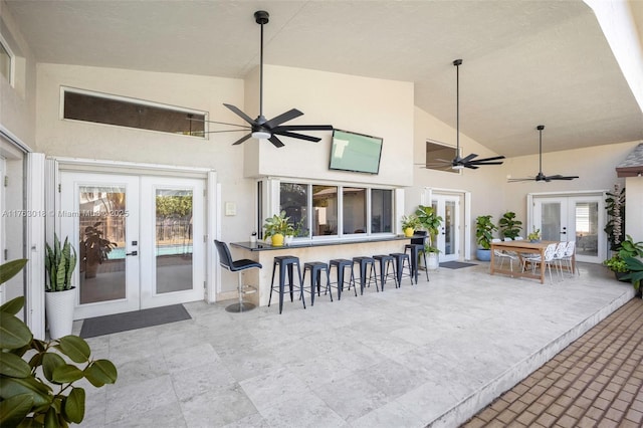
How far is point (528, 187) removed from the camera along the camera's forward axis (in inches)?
393

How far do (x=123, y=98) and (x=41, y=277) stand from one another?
2.43 metres

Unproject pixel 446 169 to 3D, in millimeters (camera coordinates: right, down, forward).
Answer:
(3378, -1207, 8664)

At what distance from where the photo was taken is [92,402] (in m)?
2.40

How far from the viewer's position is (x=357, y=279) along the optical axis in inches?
240

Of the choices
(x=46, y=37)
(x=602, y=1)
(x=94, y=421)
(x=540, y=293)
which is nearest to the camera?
(x=94, y=421)

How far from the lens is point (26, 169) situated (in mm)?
3373

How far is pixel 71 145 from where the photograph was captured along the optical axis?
4000 mm

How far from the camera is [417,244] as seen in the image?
684 cm

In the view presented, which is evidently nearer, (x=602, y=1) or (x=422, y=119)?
(x=602, y=1)

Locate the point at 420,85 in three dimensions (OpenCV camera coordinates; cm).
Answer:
(204, -264, 661)

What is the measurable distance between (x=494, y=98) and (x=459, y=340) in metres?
5.49

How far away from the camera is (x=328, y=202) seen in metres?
5.82

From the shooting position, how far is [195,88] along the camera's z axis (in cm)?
484

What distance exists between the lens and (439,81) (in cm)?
636

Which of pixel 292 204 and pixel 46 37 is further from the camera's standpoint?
pixel 292 204

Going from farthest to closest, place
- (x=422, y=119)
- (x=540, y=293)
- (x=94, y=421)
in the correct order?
(x=422, y=119), (x=540, y=293), (x=94, y=421)

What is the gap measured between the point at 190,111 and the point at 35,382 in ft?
14.3

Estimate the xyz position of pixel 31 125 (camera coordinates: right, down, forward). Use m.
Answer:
(-3.25, -1.00, 3.59)

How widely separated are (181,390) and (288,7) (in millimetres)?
3853

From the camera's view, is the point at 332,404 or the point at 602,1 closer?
the point at 332,404

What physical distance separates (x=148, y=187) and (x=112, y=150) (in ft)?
2.19

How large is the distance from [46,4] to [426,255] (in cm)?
744
